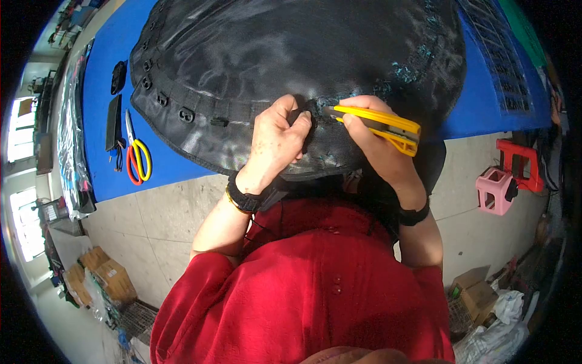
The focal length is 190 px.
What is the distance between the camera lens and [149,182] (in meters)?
0.368

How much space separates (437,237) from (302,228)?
26.3cm

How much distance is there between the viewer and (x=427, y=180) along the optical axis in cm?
38.7

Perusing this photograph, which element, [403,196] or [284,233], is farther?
[284,233]

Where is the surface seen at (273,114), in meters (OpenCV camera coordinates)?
(-0.020, -0.084, 0.237)

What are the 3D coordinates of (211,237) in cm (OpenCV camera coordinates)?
(-13.7, 10.5, 29.7)

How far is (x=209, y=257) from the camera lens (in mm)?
285

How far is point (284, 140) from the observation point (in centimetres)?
24.1

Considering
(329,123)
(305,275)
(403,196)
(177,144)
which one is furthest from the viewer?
(177,144)

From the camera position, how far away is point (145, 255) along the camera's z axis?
4.512 feet

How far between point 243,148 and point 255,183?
92 mm

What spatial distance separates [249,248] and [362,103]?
33.4 cm

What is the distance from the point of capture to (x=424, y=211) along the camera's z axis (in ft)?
0.761

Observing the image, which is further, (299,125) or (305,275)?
(299,125)

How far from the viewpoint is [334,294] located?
0.172 meters

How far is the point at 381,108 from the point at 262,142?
16.7 cm

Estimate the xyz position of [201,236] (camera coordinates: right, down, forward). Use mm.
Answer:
(-163, 109, 306)

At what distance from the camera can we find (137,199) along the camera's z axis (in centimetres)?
128.6

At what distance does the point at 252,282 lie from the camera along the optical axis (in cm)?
18.1

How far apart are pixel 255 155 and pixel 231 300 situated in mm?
184

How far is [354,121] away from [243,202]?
0.640 ft

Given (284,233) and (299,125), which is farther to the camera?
(284,233)

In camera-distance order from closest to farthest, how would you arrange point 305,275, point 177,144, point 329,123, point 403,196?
1. point 305,275
2. point 403,196
3. point 329,123
4. point 177,144
